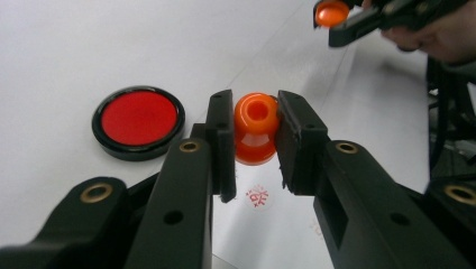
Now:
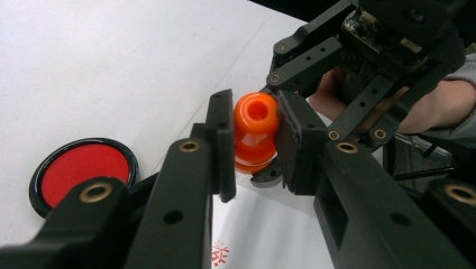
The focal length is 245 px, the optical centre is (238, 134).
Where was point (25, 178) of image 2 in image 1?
[87, 115]
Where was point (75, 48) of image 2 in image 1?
[128, 17]
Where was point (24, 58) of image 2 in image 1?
[85, 23]
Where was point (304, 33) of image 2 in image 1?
moved
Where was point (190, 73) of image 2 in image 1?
[231, 42]
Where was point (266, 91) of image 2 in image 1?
moved
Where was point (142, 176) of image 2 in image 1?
[187, 125]
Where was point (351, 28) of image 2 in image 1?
out of view
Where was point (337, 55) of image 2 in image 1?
moved
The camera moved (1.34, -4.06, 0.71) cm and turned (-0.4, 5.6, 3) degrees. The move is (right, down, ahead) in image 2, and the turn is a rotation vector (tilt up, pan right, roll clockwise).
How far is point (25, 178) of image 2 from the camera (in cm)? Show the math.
Same point in image 1: (87, 115)
Lens distortion: small
Without the rotation = (87, 115) rotated by (0.4, -5.6, -3) degrees = (51, 121)
Shift in y = 121 − 178 = -57 px
Pixels from centre = 121 − 134 = -13 px
Depth = (focal length × move down − pixels from centre × move ahead) / shift = (245 × (-4.06) − (-13) × 0.71) / (-57) = (-994.7 − (-9.23)) / (-57) = -985.47 / (-57) = 17.3 cm
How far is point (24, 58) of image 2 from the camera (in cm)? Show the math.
Same point in image 1: (85, 23)
Lens distortion: small
Without the rotation = (85, 23) rotated by (0.4, -5.6, -3) degrees = (43, 22)
Shift in y = 22 − 58 = -36 px
Pixels from centre = 22 − 134 = -112 px
Depth = (focal length × move down − pixels from centre × move ahead) / shift = (245 × (-4.06) − (-112) × 0.71) / (-36) = (-994.7 − (-79.52)) / (-36) = -915.18 / (-36) = 25.4 cm
